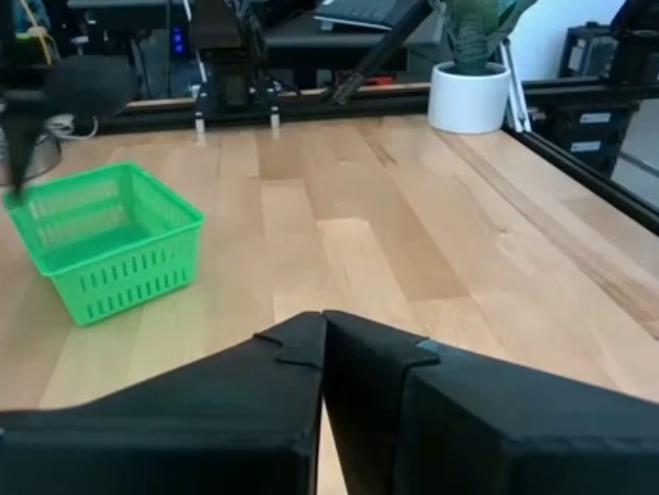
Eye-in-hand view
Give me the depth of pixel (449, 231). approx. 47.0 centimetres
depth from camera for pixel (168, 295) approx. 36.3 centimetres
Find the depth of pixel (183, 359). approx. 30.7 centimetres
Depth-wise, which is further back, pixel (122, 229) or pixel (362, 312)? pixel (122, 229)
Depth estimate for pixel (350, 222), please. approx. 47.6 centimetres
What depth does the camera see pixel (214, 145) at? approx. 65.1 centimetres
